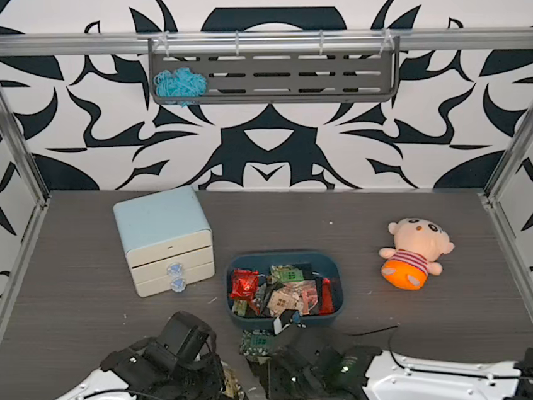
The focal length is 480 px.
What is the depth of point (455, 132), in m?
1.137
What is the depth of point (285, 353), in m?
0.674
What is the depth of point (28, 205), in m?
1.247
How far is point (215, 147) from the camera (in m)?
1.161
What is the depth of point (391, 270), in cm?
100.6
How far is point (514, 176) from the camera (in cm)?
118.4
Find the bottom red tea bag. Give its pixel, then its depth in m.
(326, 308), 0.997 m
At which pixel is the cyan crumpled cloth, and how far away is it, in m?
(179, 85), 0.921 m
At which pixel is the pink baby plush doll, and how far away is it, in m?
(419, 244), 1.025 m
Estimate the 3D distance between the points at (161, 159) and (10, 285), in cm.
46.4
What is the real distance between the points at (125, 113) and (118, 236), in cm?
31.7
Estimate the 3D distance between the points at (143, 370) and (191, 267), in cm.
40.8
